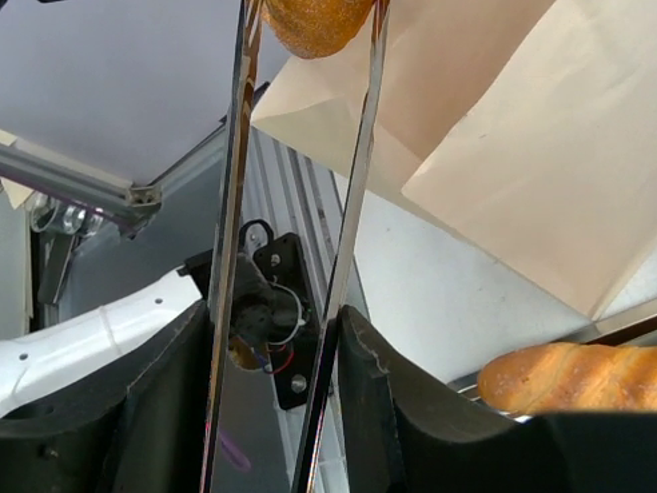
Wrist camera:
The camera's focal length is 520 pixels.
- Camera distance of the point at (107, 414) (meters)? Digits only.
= 0.068
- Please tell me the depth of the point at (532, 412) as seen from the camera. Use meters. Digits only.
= 0.409
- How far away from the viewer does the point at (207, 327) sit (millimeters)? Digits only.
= 127
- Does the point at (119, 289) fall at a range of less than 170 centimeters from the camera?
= Yes.
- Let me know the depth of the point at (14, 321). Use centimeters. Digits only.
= 234.0
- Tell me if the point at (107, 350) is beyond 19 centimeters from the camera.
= Yes.
